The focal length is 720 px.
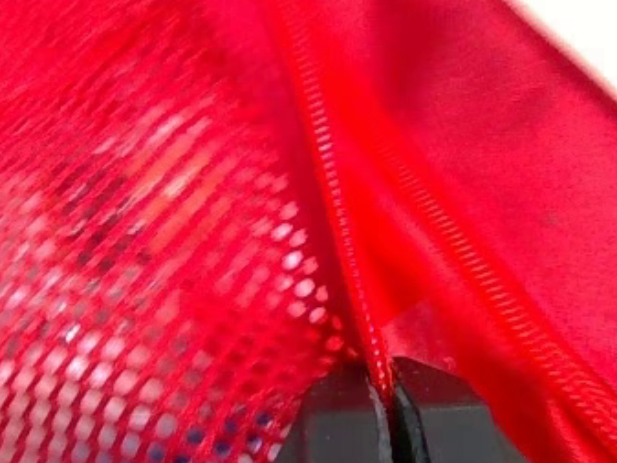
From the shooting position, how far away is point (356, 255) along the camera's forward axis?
0.331 ft

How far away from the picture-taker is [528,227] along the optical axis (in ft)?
0.388

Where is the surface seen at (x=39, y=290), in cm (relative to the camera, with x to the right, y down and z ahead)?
(-4.2, 0.9, 11.3)

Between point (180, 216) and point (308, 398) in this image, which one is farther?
point (180, 216)

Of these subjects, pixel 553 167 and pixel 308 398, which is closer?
pixel 308 398

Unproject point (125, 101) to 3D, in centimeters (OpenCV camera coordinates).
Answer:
(-3.0, -2.1, 12.0)

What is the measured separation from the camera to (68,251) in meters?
0.114

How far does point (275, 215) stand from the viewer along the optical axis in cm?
10.7

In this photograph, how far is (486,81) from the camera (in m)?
0.128

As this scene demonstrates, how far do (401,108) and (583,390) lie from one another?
55 millimetres

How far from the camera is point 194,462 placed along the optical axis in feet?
0.315

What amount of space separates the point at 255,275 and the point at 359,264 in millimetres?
15

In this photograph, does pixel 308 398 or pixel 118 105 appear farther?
pixel 118 105

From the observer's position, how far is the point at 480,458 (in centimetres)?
6.7

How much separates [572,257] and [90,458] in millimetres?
80

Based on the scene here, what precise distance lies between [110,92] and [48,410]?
5.3 cm

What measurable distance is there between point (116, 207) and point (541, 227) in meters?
0.068

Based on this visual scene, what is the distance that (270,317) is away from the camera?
0.332ft

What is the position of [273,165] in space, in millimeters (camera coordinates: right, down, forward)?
(-5, -10, 110)

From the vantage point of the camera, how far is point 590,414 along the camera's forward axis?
0.096m
